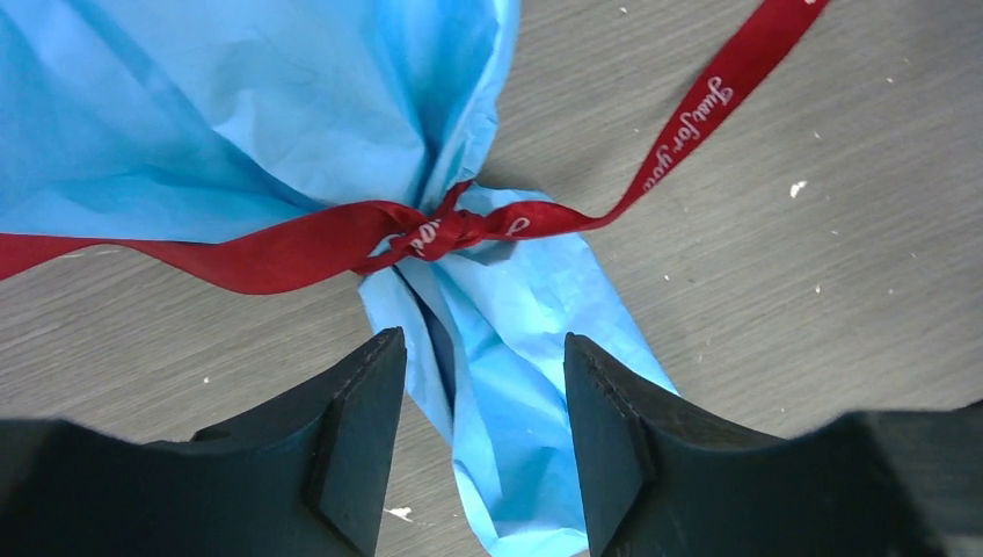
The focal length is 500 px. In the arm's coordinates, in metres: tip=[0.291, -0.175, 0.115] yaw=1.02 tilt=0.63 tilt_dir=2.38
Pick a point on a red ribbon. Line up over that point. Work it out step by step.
Red ribbon: pixel (284, 258)
Where the gripper would land: (464, 298)
Gap right in the image ~ -0.060 m
Gap up in the image ~ 0.021 m
Image right, in the arm's axes = (cos(yaw), sin(yaw)) = (cos(1.02), sin(1.02)) = (0.523, 0.852)
Image up, in the arm's axes = (-sin(yaw), cos(yaw)) = (-0.852, 0.523)
Move = gap right * image right + gap up * image up = -0.060 * (0.523, 0.852) + 0.021 * (-0.852, 0.523) = (-0.049, -0.040) m
Target = tip + move = (0.291, -0.175) + (-0.049, -0.040) = (0.242, -0.215) m
Distance to move = sqrt((-0.049)**2 + (-0.040)**2) = 0.063 m
Already lined up (within 0.02 m)? 0.063 >= 0.02, so no
